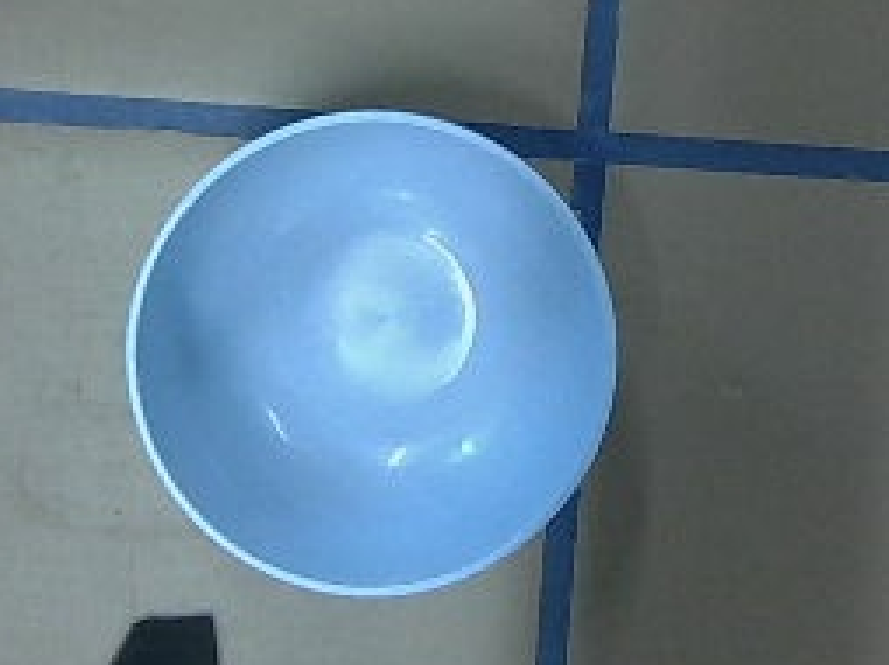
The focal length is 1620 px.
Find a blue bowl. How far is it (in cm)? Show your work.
Position in the image: (372, 348)
Edges: (131, 353), (614, 353)
Apparent span = 614 - 131 = 483 px
Physical span ≈ 13.5 cm
Distance from the camera = focal length * physical span / apparent span = 1620 * 13.5 / 483 = 45.3 cm
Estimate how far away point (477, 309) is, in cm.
50.1
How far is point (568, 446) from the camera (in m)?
0.461
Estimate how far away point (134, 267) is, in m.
0.504
